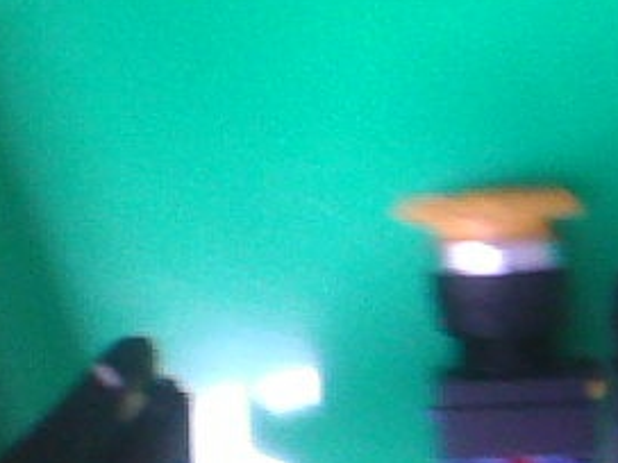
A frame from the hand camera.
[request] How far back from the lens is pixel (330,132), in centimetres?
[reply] 26.1
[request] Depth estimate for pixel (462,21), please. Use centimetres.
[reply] 25.8
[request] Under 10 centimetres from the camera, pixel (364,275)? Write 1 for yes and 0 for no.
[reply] 0
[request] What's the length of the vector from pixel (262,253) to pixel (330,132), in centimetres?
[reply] 3.2
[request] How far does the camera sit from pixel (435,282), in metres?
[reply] 0.244
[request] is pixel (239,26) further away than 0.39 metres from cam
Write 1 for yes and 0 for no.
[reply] 0
